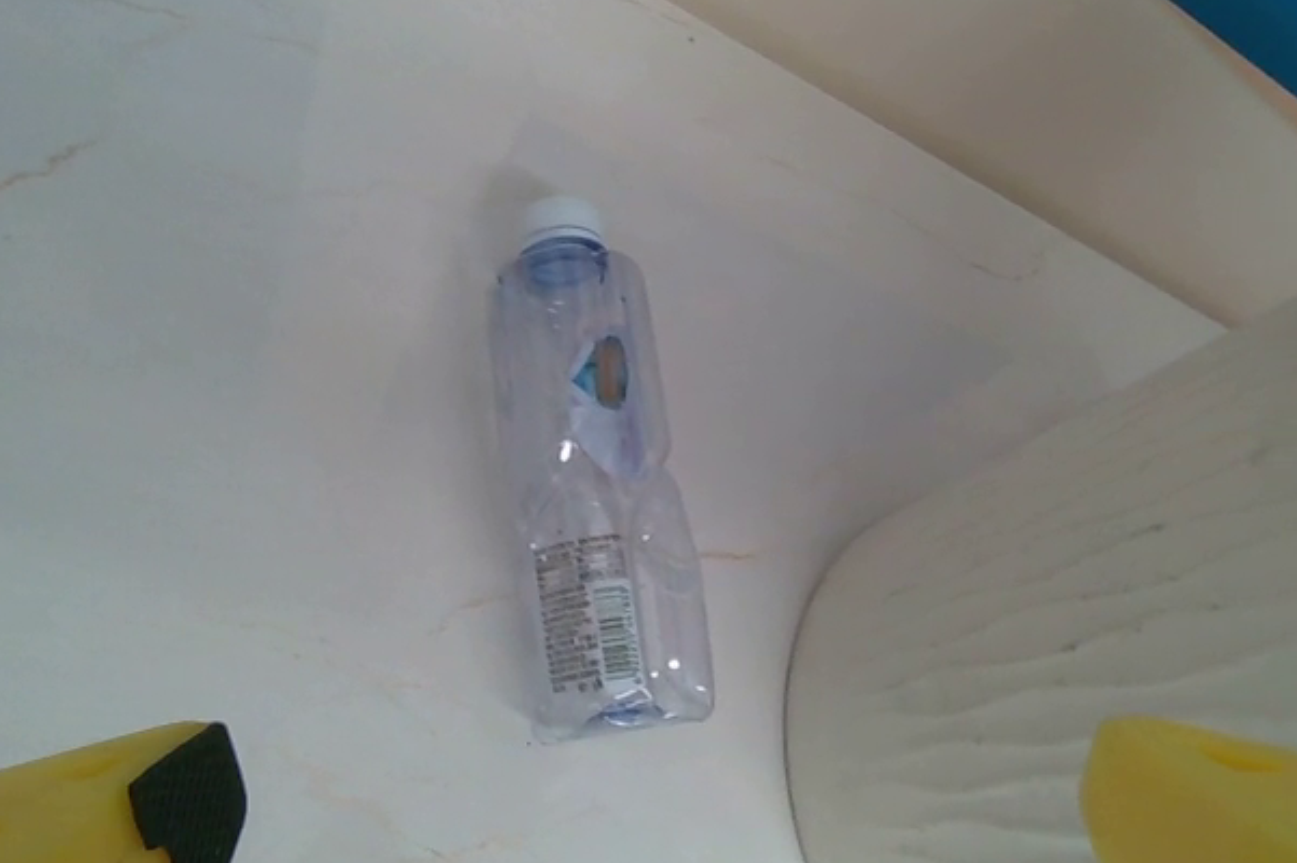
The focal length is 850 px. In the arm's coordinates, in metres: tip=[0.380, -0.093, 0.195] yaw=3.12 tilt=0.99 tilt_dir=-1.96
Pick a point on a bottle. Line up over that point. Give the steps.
Bottle: pixel (607, 551)
Where the gripper would land: (353, 820)
Offset right in the picture ~ 0.051 m
Offset up in the picture ~ 0.071 m
Picture right, in the arm's axes = (cos(yaw), sin(yaw)) = (cos(3.12), sin(3.12)) = (-1.000, 0.022)
Picture up, in the arm's axes = (-sin(yaw), cos(yaw)) = (-0.022, -1.000)
Move = offset right * picture right + offset up * picture up = 0.051 * (-1.000, 0.022) + 0.071 * (-0.022, -1.000) = (-0.053, -0.070) m
Goal = tip + move = (0.380, -0.093) + (-0.053, -0.070) = (0.327, -0.163) m
Length of the move = sqrt((-0.053)**2 + (-0.070)**2) = 0.088 m
Lined up before the move (within 0.02 m)? 0.088 >= 0.02, so no
